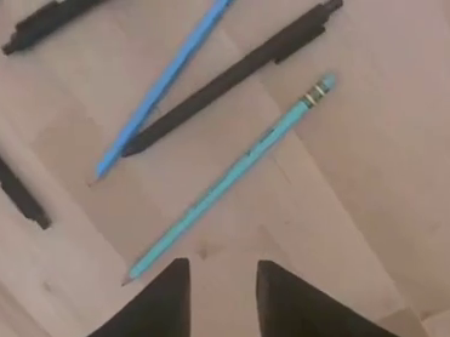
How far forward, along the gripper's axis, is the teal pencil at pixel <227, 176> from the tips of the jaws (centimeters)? 13.7 centimeters
